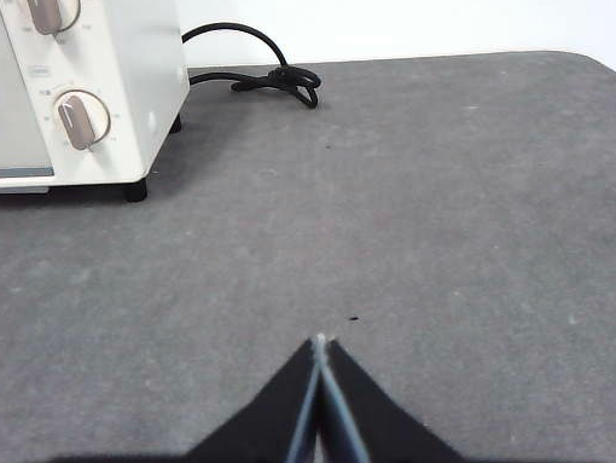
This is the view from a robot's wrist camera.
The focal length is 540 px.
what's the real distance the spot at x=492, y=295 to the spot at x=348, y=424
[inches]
10.2
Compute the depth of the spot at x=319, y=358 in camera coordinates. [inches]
4.5
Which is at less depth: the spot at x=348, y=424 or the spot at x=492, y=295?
spot at x=348, y=424
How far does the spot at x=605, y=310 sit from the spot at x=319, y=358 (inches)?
10.2
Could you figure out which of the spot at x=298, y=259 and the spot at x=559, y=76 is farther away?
spot at x=559, y=76
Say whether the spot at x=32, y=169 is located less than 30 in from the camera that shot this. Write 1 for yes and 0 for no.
1
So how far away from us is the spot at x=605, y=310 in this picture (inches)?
12.2
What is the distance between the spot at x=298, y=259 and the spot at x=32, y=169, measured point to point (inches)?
8.1
